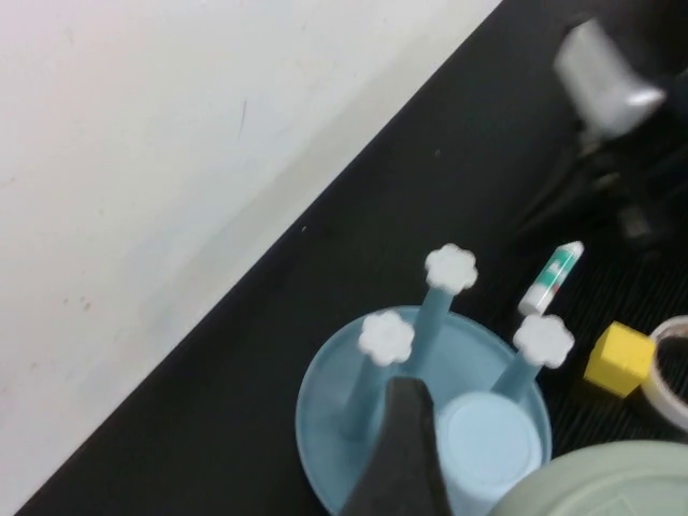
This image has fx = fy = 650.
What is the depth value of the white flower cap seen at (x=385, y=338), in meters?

Its depth is about 0.365 m.

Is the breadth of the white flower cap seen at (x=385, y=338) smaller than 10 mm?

No

